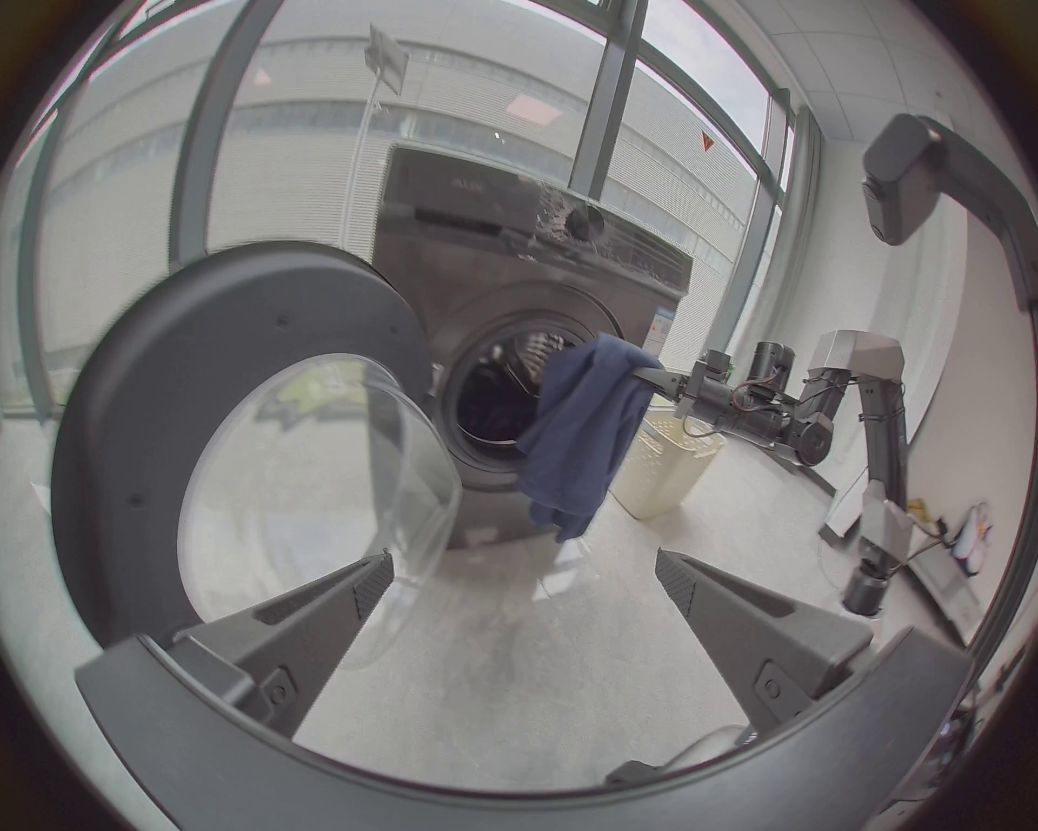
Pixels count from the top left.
The real-world width of the navy blue garment is close to 15.1cm.
The distance from the camera to the navy blue garment is 38.3cm.
